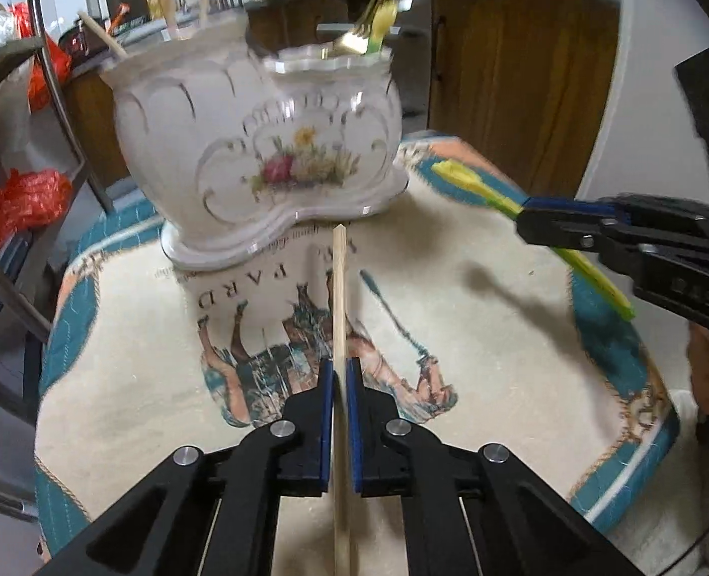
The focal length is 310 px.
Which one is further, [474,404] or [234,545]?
[474,404]

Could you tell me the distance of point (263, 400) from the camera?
5.54 inches

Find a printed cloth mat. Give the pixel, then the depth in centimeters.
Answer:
(492, 316), 16.8 centimeters

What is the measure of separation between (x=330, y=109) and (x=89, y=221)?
5.319 feet

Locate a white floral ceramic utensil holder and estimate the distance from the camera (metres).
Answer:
[260, 154], 0.145 metres

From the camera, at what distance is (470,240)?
20.9cm

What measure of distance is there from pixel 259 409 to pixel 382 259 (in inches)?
4.64

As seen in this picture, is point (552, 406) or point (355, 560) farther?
point (552, 406)

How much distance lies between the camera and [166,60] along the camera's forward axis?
87mm

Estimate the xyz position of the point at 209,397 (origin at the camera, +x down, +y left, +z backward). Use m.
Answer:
(0.057, 0.075, -0.141)

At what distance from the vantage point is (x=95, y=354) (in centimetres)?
15.2

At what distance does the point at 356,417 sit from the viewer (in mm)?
85

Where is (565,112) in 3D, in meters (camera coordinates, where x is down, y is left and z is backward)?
(-0.258, -0.315, -0.323)

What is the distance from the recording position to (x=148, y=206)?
9.05 inches

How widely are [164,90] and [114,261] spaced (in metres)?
0.170

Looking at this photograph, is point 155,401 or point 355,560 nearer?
point 355,560

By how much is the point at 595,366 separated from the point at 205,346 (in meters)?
0.233

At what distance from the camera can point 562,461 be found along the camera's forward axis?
0.111 m

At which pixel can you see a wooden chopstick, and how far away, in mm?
(339, 285), 161 mm

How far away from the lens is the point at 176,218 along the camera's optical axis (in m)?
0.153
